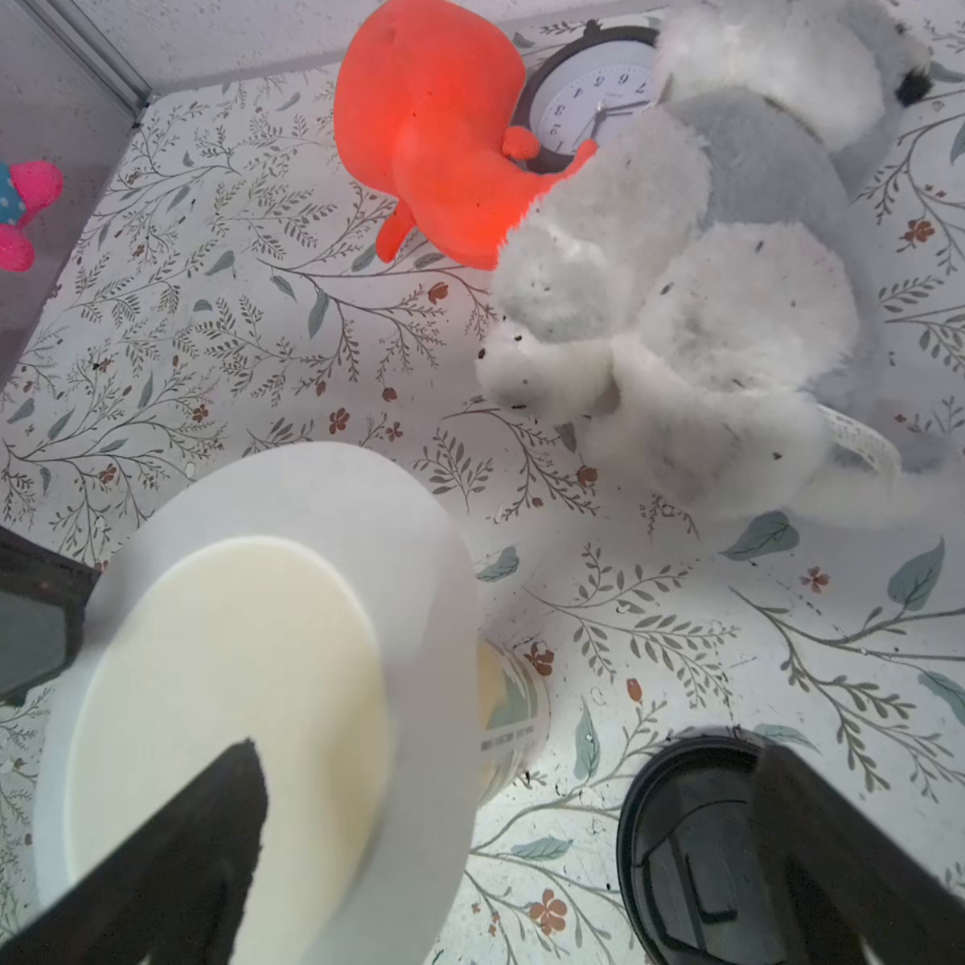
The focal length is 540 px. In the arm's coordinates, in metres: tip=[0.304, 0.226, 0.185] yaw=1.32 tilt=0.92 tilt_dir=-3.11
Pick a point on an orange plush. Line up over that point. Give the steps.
Orange plush: pixel (432, 71)
Going straight down, the gripper lands at: (643, 746)
Offset right in the picture ≈ -0.075 m
Offset up in the picture ≈ 0.327 m
Picture right, in the arm's axes = (cos(yaw), sin(yaw)) = (cos(1.32), sin(1.32)) = (0.248, 0.969)
Picture up, in the arm's axes = (-sin(yaw), cos(yaw)) = (-0.969, 0.248)
Move = offset right × picture right + offset up × picture up = -0.075 × (0.248, 0.969) + 0.327 × (-0.969, 0.248) = (-0.335, 0.008) m
Target = tip + move = (0.304, 0.226) + (-0.335, 0.008) = (-0.031, 0.234) m
Distance to move = √((-0.335)² + 0.008²) = 0.335 m
Lined up before moving (within 0.02 m)? 0.335 ≥ 0.02, so no
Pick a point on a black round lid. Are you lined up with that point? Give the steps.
Black round lid: pixel (689, 872)
Going straight down, the gripper lands at: (643, 746)
Offset right in the picture ≈ 0.017 m
Offset up in the picture ≈ -0.041 m
Picture right, in the arm's axes = (cos(yaw), sin(yaw)) = (cos(1.32), sin(1.32)) = (0.248, 0.969)
Picture up, in the arm's axes = (-sin(yaw), cos(yaw)) = (-0.969, 0.248)
Move = offset right × picture right + offset up × picture up = 0.017 × (0.248, 0.969) + (-0.041) × (-0.969, 0.248) = (0.044, 0.006) m
Target = tip + move = (0.304, 0.226) + (0.044, 0.006) = (0.348, 0.232) m
Distance to move = √(0.044² + 0.006²) = 0.044 m
Lined up (within 0.02 m)? 0.044 ≥ 0.02, so no
